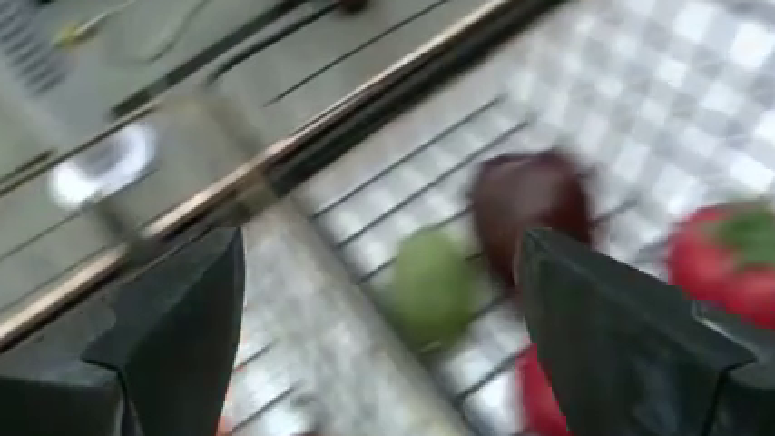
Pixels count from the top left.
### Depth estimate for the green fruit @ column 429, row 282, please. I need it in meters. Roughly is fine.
0.29 m

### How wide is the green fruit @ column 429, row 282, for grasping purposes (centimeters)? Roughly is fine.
5 cm

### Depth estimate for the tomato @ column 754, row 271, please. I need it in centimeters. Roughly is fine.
24 cm

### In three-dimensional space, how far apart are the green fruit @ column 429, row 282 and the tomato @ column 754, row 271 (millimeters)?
137 mm

